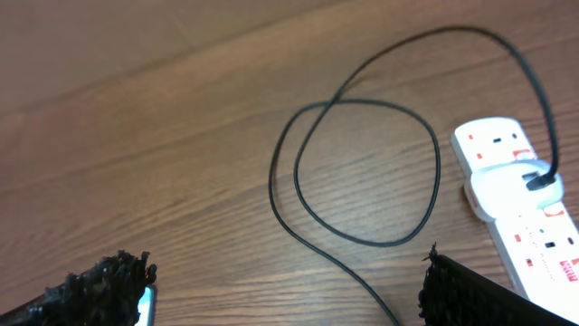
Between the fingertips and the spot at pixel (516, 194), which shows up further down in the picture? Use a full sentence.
The fingertips are further down in the picture.

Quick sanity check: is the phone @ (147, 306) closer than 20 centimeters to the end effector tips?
No

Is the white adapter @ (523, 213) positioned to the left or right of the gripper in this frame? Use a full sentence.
For alignment with the white adapter @ (523, 213), the direction of travel is right.

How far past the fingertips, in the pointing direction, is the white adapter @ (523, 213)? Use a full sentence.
The forward distance from the fingertips along the approach axis to the white adapter @ (523, 213) is 0.15 meters.

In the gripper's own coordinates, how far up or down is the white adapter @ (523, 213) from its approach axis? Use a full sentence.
The up/down move of the end effector in its own frame that lines it up with the white adapter @ (523, 213) is 0.08 meters down.

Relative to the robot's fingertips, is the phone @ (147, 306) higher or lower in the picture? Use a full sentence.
The phone @ (147, 306) is lower in the picture.

